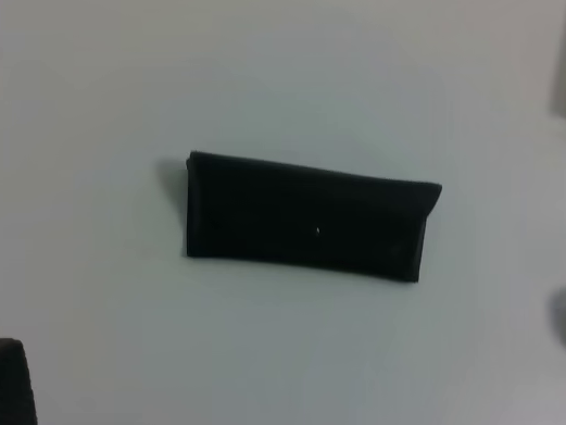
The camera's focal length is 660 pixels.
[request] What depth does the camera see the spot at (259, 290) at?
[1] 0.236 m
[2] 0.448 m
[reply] 2
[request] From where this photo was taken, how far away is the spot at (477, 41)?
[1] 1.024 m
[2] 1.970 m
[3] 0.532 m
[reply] 3
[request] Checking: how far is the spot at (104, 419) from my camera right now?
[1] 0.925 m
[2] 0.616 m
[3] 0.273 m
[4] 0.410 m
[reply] 4
